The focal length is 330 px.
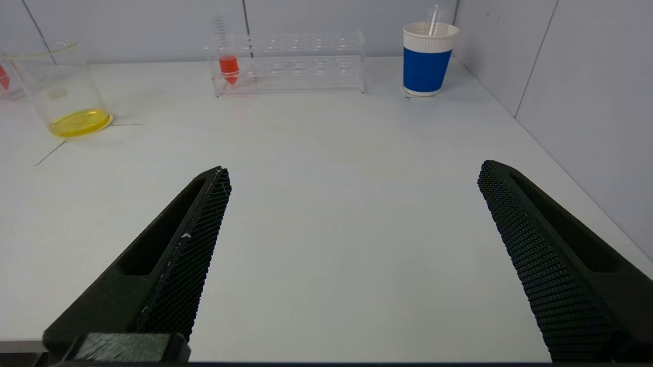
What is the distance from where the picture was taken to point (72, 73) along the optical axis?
0.405 meters

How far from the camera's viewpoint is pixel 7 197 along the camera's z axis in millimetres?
341

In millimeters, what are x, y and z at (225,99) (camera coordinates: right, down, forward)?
(-161, -139, 516)

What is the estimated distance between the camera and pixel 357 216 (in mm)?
308

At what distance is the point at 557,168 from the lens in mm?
361

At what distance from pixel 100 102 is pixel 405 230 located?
439mm

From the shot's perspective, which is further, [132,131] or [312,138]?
[132,131]

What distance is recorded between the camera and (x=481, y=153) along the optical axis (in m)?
0.386

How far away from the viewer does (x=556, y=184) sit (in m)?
0.339

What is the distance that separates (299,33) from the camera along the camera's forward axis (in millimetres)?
646

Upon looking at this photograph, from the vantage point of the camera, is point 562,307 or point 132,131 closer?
point 562,307

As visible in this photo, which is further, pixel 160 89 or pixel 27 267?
pixel 160 89

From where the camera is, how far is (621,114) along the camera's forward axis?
0.287 meters

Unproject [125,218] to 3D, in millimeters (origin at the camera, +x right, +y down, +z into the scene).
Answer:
(-193, 29, 313)

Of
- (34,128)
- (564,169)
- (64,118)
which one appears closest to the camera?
(564,169)

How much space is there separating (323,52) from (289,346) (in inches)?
23.12

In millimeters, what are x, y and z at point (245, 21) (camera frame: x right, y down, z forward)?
(-160, -318, 629)

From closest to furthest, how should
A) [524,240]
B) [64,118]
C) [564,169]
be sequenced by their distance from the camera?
[524,240] → [564,169] → [64,118]

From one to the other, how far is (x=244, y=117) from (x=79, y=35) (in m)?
0.450

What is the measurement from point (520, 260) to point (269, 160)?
1.029 feet

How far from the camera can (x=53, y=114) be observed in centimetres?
41.6

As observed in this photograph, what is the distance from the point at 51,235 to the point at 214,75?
1.033 ft

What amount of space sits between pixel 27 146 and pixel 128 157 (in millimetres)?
146
